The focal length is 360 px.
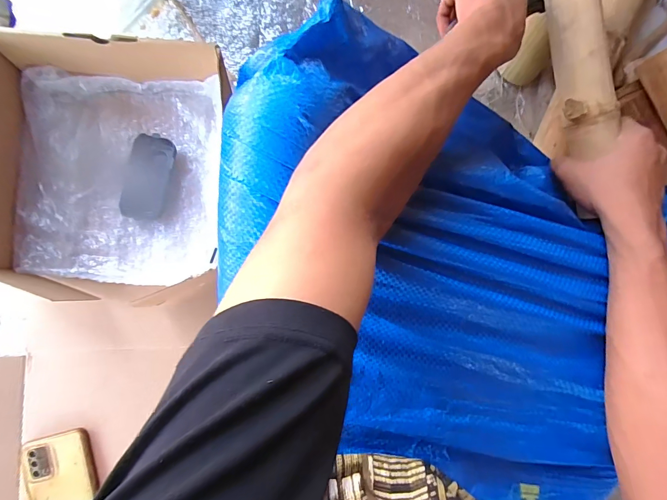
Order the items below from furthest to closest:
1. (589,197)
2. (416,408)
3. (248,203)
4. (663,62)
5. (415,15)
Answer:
(415,15)
(663,62)
(589,197)
(416,408)
(248,203)

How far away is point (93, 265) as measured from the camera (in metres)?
0.452

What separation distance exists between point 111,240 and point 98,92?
0.195 m

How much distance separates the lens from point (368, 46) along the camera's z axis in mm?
309

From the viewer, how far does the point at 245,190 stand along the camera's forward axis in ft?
0.910

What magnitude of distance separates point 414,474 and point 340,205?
243mm

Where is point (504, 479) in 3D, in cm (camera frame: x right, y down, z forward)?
(16.4, 21.9, 33.3)

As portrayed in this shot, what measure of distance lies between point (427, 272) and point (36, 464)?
0.516 meters

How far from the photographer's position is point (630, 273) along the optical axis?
31.1cm

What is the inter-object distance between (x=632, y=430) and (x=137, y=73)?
631mm

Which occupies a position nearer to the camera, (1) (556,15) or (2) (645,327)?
(2) (645,327)

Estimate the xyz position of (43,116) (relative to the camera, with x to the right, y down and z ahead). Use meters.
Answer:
(-0.363, -0.166, 0.461)

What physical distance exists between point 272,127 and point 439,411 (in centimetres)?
27.8

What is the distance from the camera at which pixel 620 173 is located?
1.128 ft

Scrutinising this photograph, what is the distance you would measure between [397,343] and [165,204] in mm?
356

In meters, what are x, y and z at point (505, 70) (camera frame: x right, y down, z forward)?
(0.265, -0.275, 0.565)

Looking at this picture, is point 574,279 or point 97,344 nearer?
point 574,279

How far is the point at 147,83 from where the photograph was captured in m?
0.488

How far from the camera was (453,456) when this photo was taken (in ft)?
1.085

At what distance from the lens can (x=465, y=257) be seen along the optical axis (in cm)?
30.6

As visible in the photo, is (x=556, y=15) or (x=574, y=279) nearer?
(x=574, y=279)

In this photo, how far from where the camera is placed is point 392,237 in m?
0.291

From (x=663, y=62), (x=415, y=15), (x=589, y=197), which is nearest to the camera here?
(x=589, y=197)
